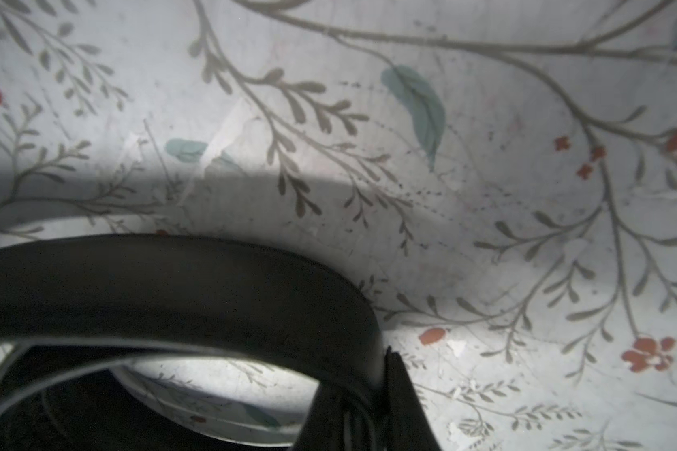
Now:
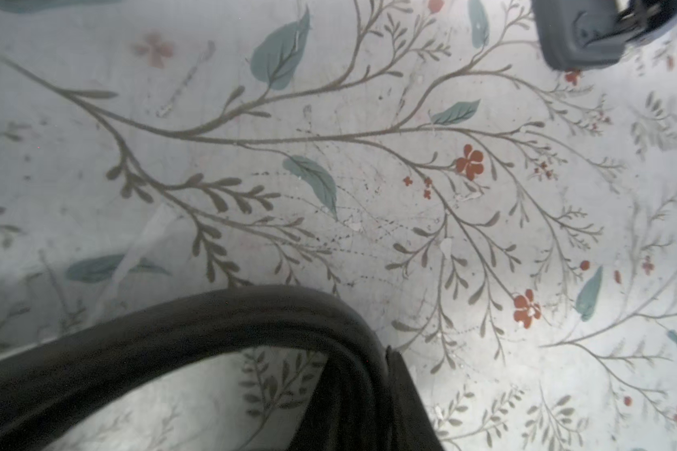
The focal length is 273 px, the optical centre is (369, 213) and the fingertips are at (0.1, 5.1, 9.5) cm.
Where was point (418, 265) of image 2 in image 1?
[519, 255]
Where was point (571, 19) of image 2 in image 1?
out of view
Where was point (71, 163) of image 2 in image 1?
[157, 29]
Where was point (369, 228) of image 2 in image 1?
[471, 193]
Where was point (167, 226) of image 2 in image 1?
[245, 125]
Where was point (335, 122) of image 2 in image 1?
[480, 18]
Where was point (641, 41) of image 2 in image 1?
out of view
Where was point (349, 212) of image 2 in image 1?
[452, 165]
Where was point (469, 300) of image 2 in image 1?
[568, 315]
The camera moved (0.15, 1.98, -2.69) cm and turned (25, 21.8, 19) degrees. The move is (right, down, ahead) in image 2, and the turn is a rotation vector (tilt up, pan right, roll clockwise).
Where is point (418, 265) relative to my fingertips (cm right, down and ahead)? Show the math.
Match in image 1: (519, 255)
Lens distortion: small
Corrected for the turn = (519, 255) rotated by (-25, -21.8, -19) degrees = (438, 340)
Parallax in y = 340 - 265 = 75 px
Pixels from centre = 340 - 213 = 127 px
Depth = (focal length * move down - pixels from centre * move ahead) / parallax = (273 * 1.98 - 127 * (-2.69)) / 75 = (540.54 - (-341.63)) / 75 = 882.17 / 75 = 11.8 cm
Right of the camera = (x - centre x) * depth / focal length = (418 - 369) * 11.8 / 273 = 2.1 cm
Down from the camera = (y - centre y) * depth / focal length = (265 - 213) * 11.8 / 273 = 2.2 cm
Offset = (right, down, depth) - fingertips = (2.1, 2.2, 11.8) - (0.1, 5.1, 9.5) = (2.0, -2.9, 2.3) cm
Between the fingers? no
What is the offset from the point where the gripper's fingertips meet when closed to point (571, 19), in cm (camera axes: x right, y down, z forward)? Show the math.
Match in image 1: out of view, so can't triangulate
Estimated depth ≈ 14.7 cm
Right of the camera ≈ 11.0 cm
Down from the camera ≈ -9.8 cm
Offset = (right, down, depth) - fingertips = (11.0, -9.8, 14.7) - (0.1, 5.1, 9.5) = (10.9, -14.9, 5.2) cm
Between the fingers? no
